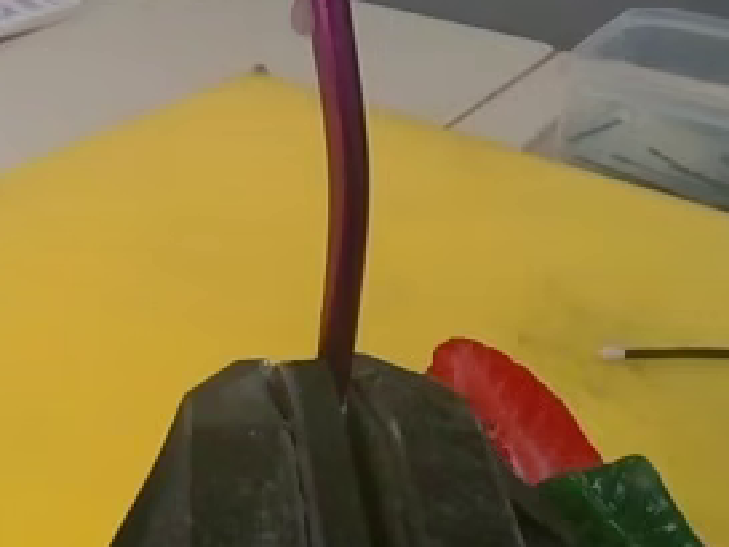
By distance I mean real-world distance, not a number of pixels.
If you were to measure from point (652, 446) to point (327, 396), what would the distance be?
248 millimetres

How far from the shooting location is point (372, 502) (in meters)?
0.068

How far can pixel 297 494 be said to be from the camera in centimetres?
6.7

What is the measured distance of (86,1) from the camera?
693 mm

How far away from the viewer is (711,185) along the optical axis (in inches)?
18.76

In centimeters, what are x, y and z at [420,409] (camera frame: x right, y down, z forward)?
(0.4, 1.0, 7.7)

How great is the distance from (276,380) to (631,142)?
42.7 cm

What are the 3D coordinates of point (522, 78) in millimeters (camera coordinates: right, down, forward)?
(90, -115, 645)

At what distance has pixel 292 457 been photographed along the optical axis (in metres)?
0.071

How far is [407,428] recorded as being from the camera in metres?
0.074

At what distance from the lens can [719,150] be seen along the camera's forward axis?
1.531 ft

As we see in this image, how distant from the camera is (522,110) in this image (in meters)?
0.577

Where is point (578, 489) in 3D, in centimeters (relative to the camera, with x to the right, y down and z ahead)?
(2.8, 2.9, 14.4)

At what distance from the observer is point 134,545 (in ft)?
0.210
